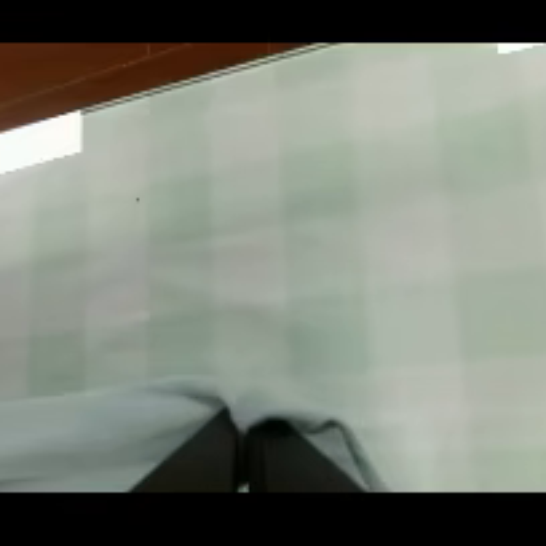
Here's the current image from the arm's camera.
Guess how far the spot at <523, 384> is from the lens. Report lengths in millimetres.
about 265 mm
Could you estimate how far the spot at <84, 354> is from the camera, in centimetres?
about 33.9 cm
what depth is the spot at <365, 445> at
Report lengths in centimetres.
about 28.0 cm
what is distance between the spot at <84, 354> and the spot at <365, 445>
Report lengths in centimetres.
about 16.3 cm
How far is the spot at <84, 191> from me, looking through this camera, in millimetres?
about 367 mm
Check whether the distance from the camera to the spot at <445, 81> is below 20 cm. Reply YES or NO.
NO
